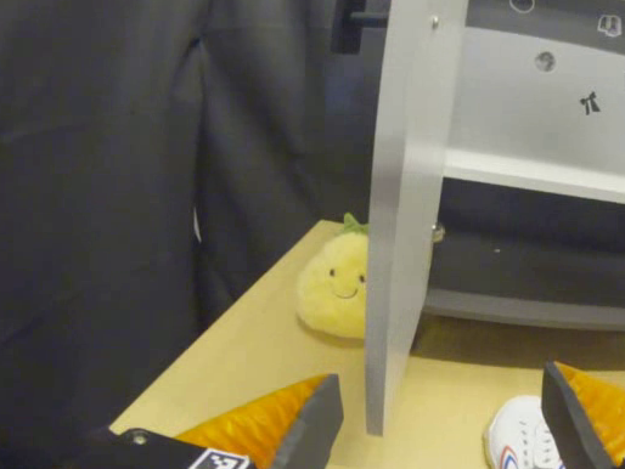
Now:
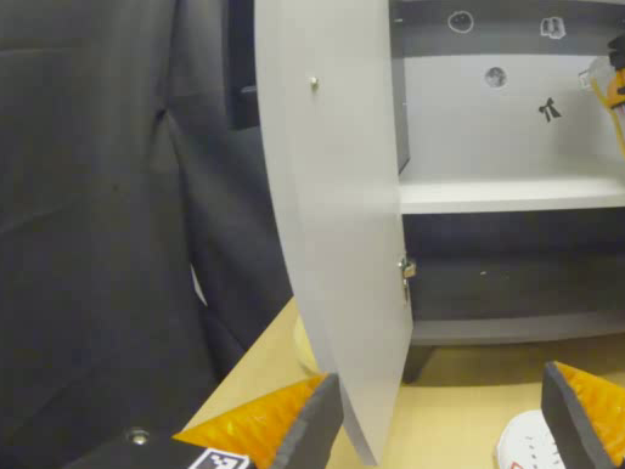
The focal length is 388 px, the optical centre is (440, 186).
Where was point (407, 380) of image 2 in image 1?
[412, 348]
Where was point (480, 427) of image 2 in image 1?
[473, 405]
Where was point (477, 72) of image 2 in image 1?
[528, 53]
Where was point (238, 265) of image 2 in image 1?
[242, 206]
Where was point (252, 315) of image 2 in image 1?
[247, 259]
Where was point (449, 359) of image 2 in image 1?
[448, 332]
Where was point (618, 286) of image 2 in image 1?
[623, 285]
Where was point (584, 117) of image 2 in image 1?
[621, 116]
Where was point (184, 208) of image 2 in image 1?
[199, 144]
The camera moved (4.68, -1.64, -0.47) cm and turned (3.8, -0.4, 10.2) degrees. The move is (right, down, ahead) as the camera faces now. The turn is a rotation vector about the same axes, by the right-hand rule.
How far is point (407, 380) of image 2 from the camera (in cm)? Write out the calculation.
In image 1: (412, 348)
Lens distortion: too large to triangulate
Estimated depth: about 49.7 cm
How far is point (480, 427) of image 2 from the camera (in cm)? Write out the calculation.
In image 1: (473, 405)
Lens distortion: too large to triangulate
Estimated depth: about 40.6 cm
